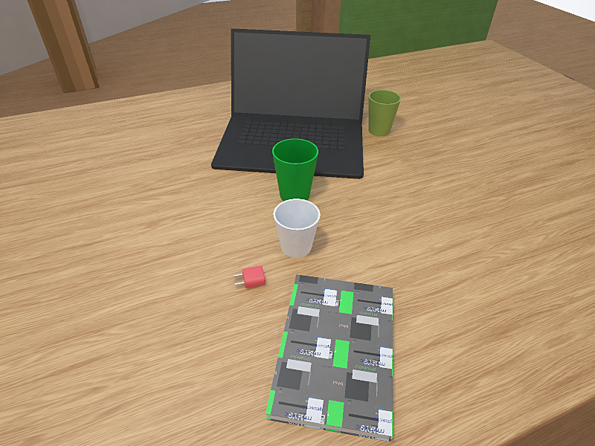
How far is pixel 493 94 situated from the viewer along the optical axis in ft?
4.209

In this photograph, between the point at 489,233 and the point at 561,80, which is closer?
the point at 489,233

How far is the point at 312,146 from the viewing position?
857 millimetres

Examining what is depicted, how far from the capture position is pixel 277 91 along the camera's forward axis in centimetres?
110.7

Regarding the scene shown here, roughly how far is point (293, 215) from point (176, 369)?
33.3 cm

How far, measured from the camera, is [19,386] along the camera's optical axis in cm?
59.0

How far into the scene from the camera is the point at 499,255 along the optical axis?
2.583 feet

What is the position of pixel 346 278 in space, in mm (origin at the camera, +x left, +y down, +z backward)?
(-87, 98, -742)

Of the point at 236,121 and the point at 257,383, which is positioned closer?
the point at 257,383

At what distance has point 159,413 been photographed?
0.565 m

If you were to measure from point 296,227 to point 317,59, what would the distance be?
0.509 m

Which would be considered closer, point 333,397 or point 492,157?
point 333,397

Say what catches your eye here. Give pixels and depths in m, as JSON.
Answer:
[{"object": "book", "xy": [336, 359], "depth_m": 0.606}, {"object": "plug", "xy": [252, 276], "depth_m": 0.715}, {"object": "cup", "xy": [294, 174], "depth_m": 0.821}]

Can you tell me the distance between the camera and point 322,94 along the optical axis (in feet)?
3.611

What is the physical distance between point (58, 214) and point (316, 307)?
0.570 metres

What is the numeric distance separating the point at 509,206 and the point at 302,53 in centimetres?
61.8

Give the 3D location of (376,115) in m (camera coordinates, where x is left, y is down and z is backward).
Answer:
(-0.198, -0.269, -1.050)

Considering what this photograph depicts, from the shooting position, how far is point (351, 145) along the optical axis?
1038 millimetres
